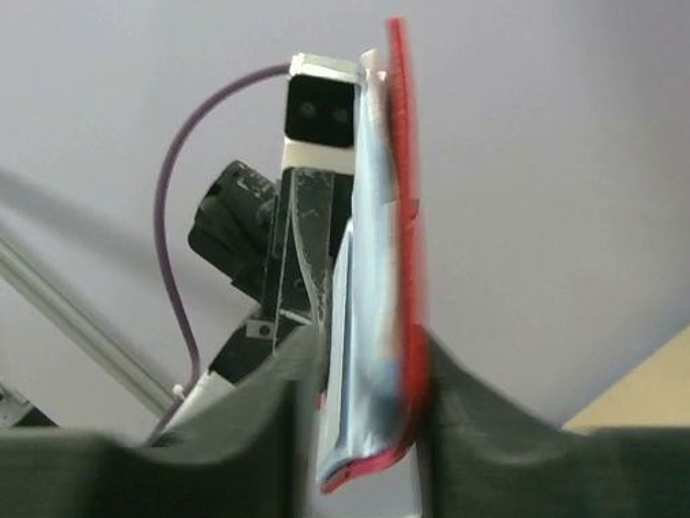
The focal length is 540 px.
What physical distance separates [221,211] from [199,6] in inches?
16.07

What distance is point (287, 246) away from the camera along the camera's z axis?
0.931 ft

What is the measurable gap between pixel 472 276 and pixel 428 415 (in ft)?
2.07

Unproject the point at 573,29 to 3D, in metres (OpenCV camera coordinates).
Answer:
(0.273, -0.274, 0.635)

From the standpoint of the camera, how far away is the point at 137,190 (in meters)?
0.71

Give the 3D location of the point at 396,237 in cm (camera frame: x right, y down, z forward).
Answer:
(1.2, -0.5, 12.1)

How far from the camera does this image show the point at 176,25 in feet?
2.16

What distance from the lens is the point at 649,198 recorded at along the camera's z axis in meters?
0.67

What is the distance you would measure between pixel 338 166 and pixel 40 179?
57.6 centimetres

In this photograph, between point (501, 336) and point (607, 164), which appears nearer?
point (607, 164)

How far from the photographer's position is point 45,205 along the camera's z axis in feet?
2.36

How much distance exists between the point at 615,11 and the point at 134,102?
23.39 inches

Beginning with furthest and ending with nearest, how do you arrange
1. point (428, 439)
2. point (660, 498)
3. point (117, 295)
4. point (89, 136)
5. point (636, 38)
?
point (117, 295) → point (89, 136) → point (636, 38) → point (428, 439) → point (660, 498)

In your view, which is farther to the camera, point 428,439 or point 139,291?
point 139,291

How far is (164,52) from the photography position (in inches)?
26.21

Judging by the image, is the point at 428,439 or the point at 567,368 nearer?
the point at 428,439

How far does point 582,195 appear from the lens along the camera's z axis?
673 millimetres

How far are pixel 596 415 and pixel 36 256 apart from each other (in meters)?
0.77

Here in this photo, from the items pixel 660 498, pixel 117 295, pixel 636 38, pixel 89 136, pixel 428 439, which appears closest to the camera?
pixel 660 498

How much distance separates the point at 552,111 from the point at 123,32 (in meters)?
0.53

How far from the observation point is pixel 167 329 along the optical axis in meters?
0.75

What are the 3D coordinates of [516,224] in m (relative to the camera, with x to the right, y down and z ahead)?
(0.222, -0.045, 0.686)

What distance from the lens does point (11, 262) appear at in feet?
2.35
